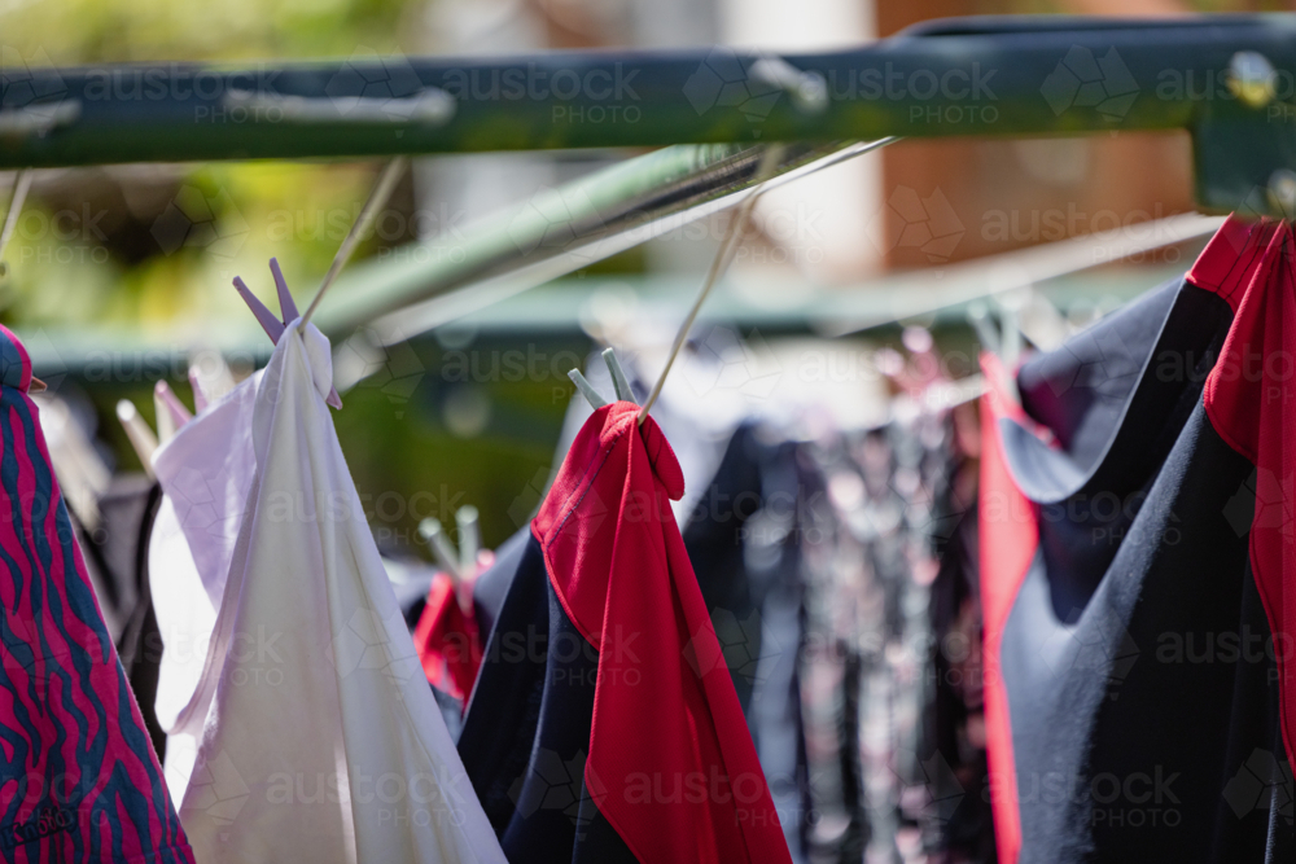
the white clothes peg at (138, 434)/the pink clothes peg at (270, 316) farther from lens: The white clothes peg.
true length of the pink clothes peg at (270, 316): 7.7 cm.
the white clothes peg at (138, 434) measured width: 1.4 cm.
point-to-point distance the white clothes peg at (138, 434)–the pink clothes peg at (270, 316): 19.5 cm.
